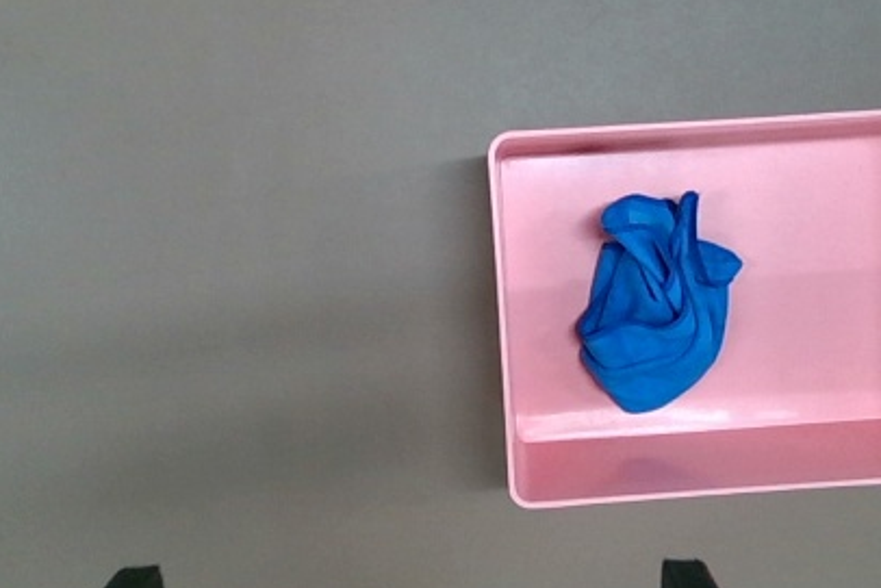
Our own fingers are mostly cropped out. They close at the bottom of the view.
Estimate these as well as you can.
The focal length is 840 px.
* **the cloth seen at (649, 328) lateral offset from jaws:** 14.1 centimetres right
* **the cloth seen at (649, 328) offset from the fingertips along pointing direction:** 42.4 centimetres
